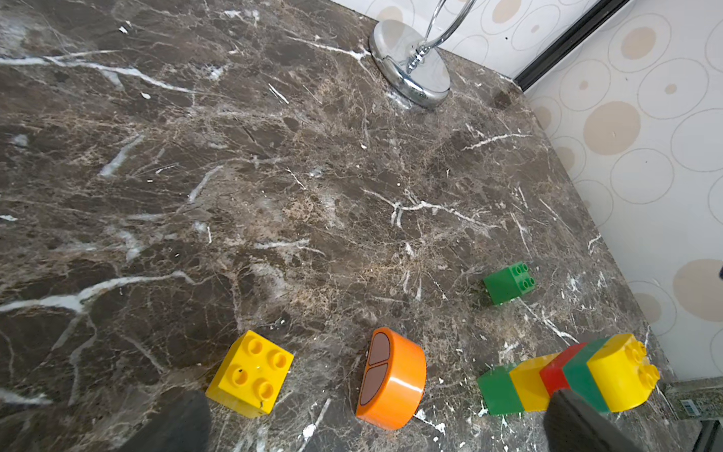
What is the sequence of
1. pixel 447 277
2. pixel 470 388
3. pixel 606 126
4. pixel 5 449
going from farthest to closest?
pixel 606 126 > pixel 447 277 > pixel 470 388 > pixel 5 449

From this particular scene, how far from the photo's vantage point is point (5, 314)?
180 millimetres

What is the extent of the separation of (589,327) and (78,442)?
563mm

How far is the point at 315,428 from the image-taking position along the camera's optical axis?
0.771 feet

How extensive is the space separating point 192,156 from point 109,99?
0.066m

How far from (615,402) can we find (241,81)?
1.275ft

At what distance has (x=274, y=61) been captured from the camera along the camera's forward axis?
366 millimetres

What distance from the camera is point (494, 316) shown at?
1.250 ft

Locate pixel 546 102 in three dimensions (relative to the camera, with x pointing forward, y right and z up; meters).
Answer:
(0.799, 0.449, 0.282)

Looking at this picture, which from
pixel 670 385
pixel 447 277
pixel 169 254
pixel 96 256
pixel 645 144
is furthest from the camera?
pixel 645 144

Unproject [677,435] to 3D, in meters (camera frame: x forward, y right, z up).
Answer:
(0.491, 0.469, -0.289)

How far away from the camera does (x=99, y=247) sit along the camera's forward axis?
8.40 inches

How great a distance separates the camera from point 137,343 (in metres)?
0.204

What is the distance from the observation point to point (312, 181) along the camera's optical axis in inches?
12.70

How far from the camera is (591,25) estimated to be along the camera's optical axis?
69.8 centimetres

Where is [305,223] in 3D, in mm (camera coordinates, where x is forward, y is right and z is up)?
(299, -48, 2)

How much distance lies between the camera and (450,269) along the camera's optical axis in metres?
0.376

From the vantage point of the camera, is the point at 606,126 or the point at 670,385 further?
the point at 606,126

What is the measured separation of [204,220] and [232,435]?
134 millimetres

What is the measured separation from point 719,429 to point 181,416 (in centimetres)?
87.4

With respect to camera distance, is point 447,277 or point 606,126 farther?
point 606,126

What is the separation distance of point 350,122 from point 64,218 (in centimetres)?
26.7

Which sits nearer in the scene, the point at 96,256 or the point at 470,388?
the point at 96,256
